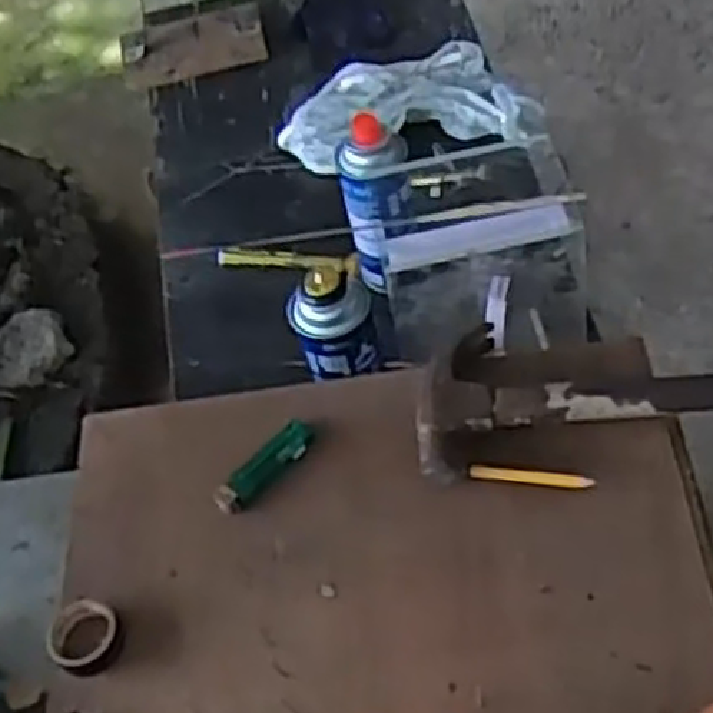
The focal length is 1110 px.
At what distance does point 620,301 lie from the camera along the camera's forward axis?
5.734 feet

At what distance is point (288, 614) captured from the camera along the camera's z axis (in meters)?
0.72

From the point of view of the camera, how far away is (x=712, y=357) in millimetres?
1651

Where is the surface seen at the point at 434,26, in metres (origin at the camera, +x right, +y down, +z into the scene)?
(0.095, -0.400, 1.338)

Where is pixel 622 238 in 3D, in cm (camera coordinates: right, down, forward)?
(44.9, -20.0, 184.2)

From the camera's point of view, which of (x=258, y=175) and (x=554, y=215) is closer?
(x=554, y=215)

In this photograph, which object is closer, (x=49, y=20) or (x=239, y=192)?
(x=239, y=192)

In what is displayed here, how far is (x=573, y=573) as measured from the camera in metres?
0.70

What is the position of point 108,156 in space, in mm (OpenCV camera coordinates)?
(-474, -384, 2179)

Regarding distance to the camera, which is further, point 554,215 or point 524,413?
point 554,215

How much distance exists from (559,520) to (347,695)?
17.3 centimetres

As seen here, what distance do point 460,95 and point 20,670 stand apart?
77.3 cm

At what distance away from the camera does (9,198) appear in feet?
6.30

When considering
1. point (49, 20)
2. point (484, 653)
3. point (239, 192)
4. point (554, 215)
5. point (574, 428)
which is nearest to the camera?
point (484, 653)

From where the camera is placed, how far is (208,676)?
0.70 m

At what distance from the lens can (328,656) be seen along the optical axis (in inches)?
27.42

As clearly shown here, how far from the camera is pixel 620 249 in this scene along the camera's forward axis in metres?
1.83

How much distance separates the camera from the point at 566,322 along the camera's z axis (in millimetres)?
913

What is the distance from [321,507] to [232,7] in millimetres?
838

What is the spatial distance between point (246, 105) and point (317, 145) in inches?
6.04

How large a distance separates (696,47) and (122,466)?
1.72m

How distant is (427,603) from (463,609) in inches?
0.94

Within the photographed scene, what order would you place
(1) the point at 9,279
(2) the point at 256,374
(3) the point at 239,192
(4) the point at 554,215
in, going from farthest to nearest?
(1) the point at 9,279
(3) the point at 239,192
(2) the point at 256,374
(4) the point at 554,215
